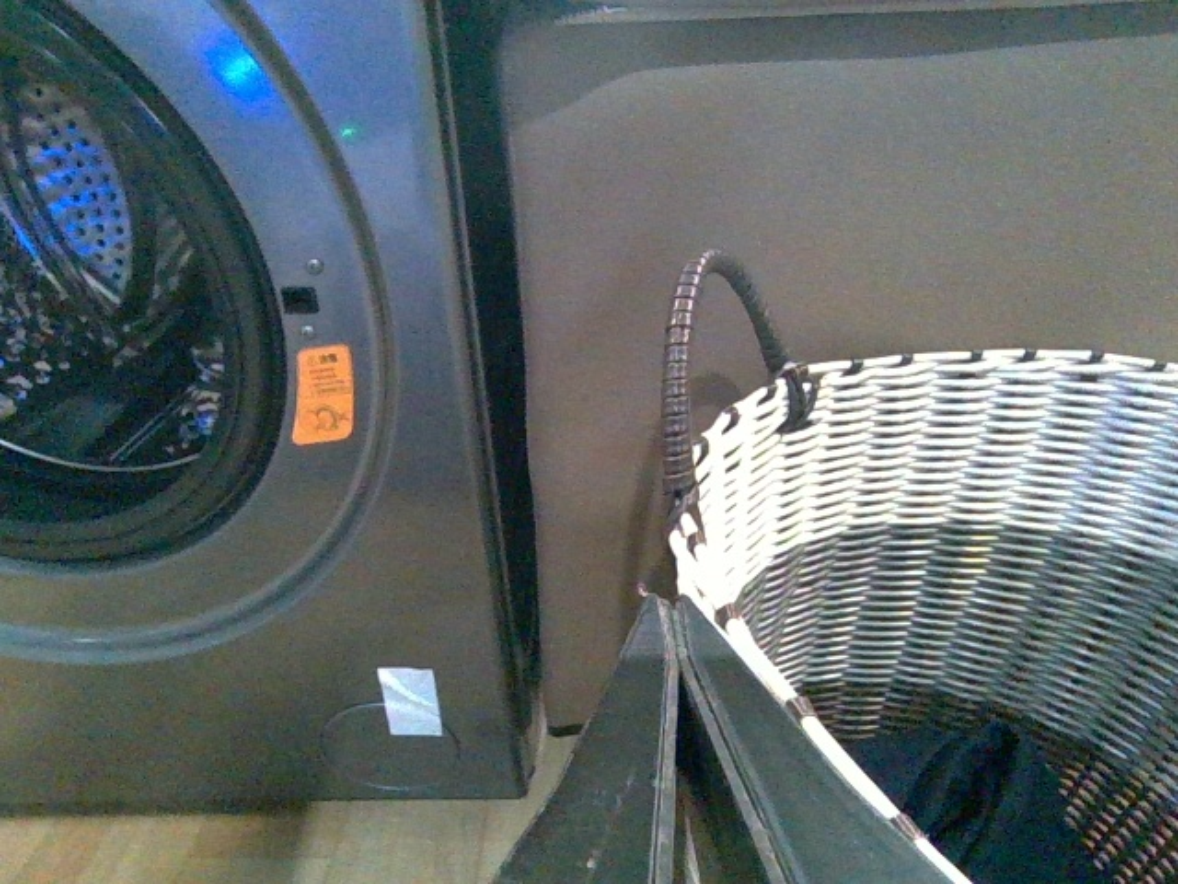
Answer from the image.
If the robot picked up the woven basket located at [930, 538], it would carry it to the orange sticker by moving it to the left in the frame.
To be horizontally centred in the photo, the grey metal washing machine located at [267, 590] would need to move right.
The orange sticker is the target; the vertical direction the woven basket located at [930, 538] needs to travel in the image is up.
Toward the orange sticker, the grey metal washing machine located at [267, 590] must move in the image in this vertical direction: up.
